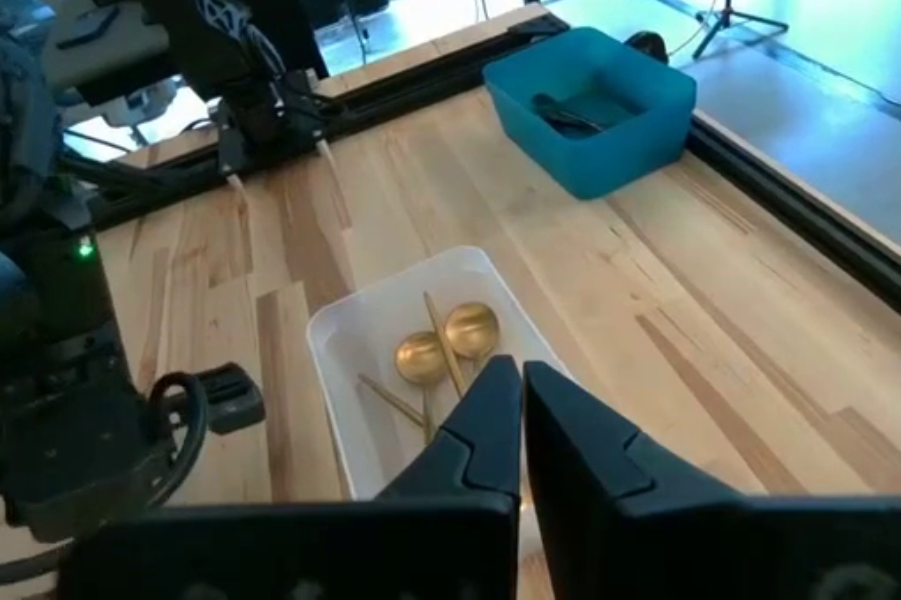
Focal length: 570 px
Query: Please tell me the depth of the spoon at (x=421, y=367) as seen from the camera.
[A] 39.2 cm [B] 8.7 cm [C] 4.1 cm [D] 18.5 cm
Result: [A] 39.2 cm
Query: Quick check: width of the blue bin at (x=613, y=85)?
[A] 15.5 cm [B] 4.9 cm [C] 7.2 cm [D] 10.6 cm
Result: [A] 15.5 cm
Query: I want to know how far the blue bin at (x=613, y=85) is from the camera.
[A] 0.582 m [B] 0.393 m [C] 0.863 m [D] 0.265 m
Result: [A] 0.582 m
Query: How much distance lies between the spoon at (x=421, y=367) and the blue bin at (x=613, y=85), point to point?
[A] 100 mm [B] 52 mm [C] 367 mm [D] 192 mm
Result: [C] 367 mm
